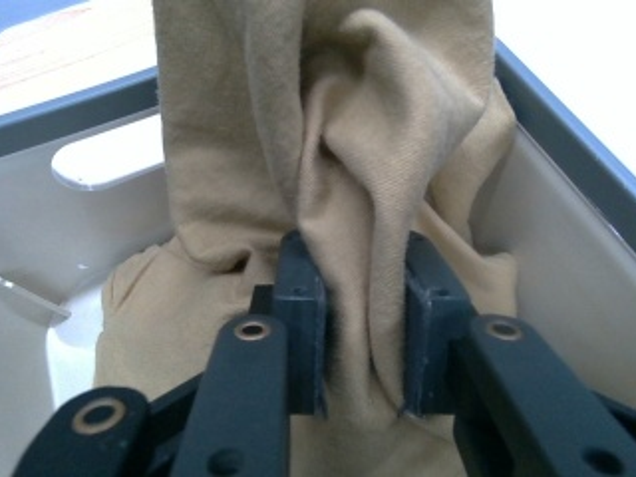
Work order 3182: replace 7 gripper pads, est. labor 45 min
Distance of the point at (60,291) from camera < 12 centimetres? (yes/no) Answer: no
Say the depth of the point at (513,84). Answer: 12.4 centimetres
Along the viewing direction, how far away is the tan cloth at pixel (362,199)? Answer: 8.7 centimetres
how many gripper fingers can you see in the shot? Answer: two
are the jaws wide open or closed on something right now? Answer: closed on the fabric
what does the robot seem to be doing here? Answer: It seems to be lifting a piece of fabric out of a bin or placing it in.
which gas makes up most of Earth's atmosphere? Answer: nitrogen
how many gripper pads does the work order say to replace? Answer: 7 gripper pads
